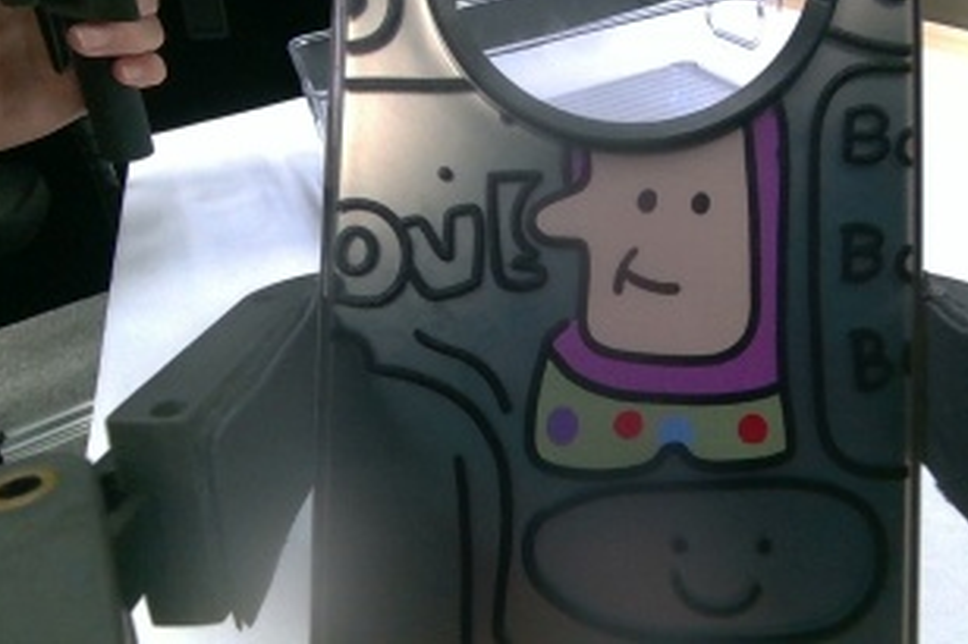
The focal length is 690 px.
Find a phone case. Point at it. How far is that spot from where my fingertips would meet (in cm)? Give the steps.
Where the fingertips would meet: at (603, 306), depth ≈ 11.2 cm
Phone case: at (620, 227), depth ≈ 7.4 cm
Ahead = object depth − fingertip depth = 7.4 − 11.2 = -3.8 cm
Right of the fingertips ≈ -0.1 cm
Down from the fingertips ≈ -1.1 cm
Total distance = √(ahead² + right² + down²) = √((-3.8)² + (-0.1)² + (-1.1)²) = 4.0 cm
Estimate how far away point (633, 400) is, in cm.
7.4
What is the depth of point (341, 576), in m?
0.077
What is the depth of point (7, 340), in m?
1.612
